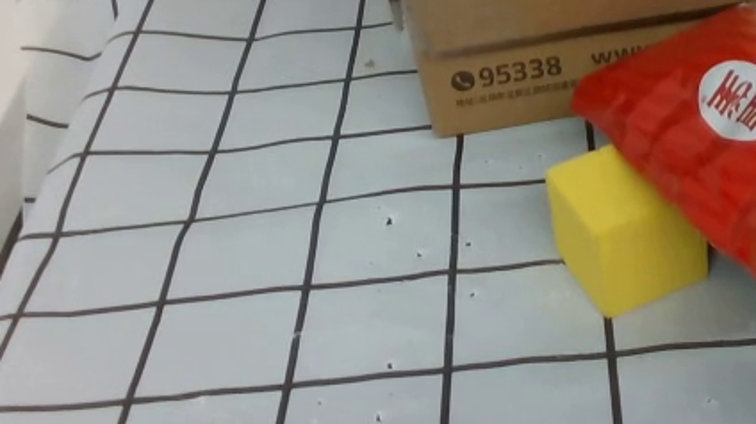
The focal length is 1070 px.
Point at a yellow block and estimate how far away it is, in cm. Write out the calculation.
Position in the image: (623, 230)
Edges: (592, 151), (655, 300)
Span in the image = √((655 - 592)² + (300 - 151)²) = 162 px
Physical span ≈ 5.0 cm
Depth = focal length × physical span / span in the image = 1070 × 5.0 / 162 = 33.0 cm
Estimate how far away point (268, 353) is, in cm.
34.4
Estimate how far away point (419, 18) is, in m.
0.373
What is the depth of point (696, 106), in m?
0.292
